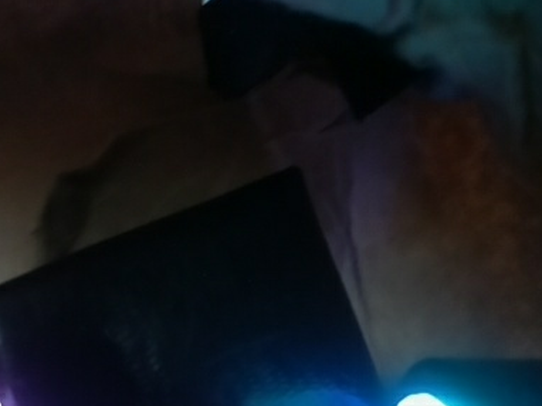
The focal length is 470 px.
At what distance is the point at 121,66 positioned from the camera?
8.6 centimetres

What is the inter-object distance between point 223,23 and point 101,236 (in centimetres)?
4.7

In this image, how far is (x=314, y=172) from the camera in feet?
0.32

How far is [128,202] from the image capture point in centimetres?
8.0

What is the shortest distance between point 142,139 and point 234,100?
0.070 feet

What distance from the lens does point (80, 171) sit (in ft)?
0.26

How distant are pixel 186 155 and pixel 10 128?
32 mm

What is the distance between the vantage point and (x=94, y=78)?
83 mm

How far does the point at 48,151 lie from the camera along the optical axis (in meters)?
0.08

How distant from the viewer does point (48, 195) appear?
75mm

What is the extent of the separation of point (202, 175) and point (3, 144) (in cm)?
3.6

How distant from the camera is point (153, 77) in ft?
0.29

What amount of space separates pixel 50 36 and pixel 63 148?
20 millimetres

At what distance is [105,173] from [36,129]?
1.4cm

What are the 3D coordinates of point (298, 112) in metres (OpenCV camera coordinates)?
(0.006, -0.018, 0.097)

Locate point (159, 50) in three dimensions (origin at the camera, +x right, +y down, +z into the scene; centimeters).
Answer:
(-2.1, -2.9, 8.9)

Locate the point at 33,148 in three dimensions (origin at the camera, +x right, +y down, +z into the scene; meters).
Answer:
(-0.040, -0.010, 0.076)

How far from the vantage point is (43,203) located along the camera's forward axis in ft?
0.24
